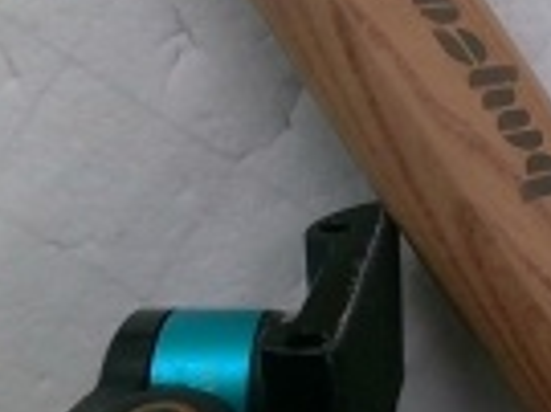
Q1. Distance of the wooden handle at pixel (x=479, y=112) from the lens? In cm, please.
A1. 7.9

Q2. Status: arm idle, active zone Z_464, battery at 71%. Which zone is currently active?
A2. Zone Z_464.

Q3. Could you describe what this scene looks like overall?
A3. A smooth wooden bar with dark lettering runs diagonally across the upper right, over a pale, slightly creased surface. Near the bottom is a black mechanical-looking part with a shiny turquoise band. The picture is rather soft and blurry.

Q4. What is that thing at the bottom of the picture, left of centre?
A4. It is a black mechanical-looking part with a shiny turquoise band around it.

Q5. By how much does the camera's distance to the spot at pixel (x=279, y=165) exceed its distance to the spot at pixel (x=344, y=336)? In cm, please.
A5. 4.2

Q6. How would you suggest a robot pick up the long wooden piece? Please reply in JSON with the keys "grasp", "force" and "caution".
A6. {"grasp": "close the jaws across its narrow width", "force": "firm but moderate", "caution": "avoid scratching the wood or the printed lettering"}

